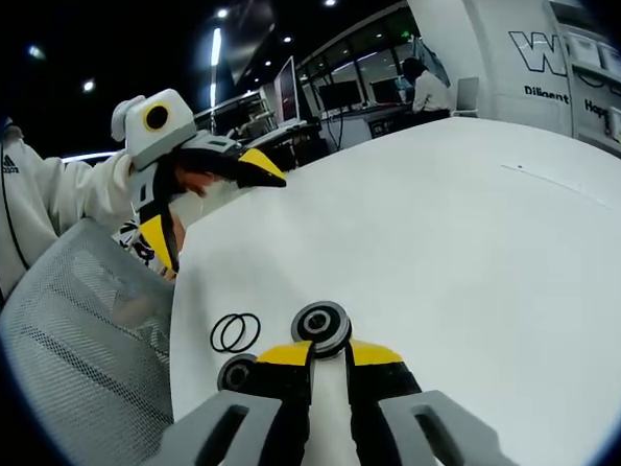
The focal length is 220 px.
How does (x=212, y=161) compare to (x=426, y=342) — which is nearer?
(x=426, y=342)

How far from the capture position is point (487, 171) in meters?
0.27

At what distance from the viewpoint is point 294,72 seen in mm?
554

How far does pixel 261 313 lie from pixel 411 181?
0.955ft

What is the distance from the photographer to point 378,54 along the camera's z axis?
244.7cm

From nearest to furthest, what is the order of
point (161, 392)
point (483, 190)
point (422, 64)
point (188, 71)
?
point (161, 392) → point (483, 190) → point (422, 64) → point (188, 71)

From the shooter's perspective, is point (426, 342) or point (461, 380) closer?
point (461, 380)

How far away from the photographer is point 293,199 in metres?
0.41

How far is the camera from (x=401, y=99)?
71.77 inches

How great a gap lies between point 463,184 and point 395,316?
0.24 meters

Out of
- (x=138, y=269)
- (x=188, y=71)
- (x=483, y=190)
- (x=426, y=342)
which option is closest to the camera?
(x=426, y=342)

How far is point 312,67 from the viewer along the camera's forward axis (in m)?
3.29

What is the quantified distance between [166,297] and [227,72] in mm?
4159

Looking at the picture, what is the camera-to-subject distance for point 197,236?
43.1 cm

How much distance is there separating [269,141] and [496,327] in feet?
2.37

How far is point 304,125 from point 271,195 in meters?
0.33

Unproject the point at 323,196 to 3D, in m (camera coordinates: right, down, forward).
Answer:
(0.021, -0.061, 0.372)

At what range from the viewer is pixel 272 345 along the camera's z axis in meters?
0.16

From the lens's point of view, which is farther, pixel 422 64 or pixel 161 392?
pixel 422 64

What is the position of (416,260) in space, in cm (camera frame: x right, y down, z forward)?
(9.6, 2.5, 18.3)

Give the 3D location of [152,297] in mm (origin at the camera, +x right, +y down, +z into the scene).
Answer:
(-234, 92, 255)

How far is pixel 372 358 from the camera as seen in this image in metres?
0.08

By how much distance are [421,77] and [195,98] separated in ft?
12.57
